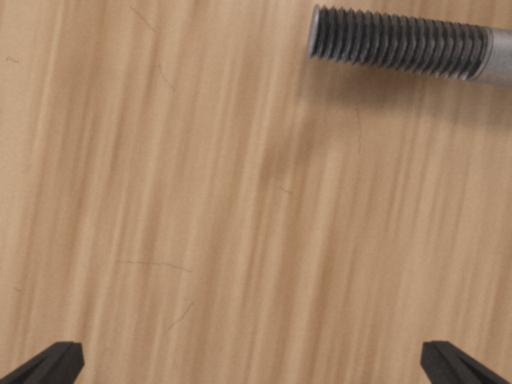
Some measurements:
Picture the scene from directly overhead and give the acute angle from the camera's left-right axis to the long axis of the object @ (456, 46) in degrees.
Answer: 8
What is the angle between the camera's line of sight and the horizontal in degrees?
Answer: 89
